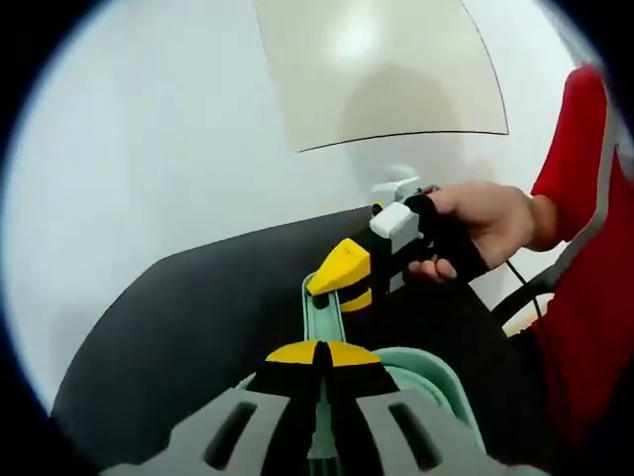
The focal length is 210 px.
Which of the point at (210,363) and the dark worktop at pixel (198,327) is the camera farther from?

the dark worktop at pixel (198,327)

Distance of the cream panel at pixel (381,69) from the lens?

0.313m

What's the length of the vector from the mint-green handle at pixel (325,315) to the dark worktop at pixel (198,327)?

0.174m

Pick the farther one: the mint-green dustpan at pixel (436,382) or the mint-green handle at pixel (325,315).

the mint-green handle

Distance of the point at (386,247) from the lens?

0.158m

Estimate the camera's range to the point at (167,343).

0.186m

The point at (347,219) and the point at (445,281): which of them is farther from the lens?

the point at (347,219)

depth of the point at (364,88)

0.339m

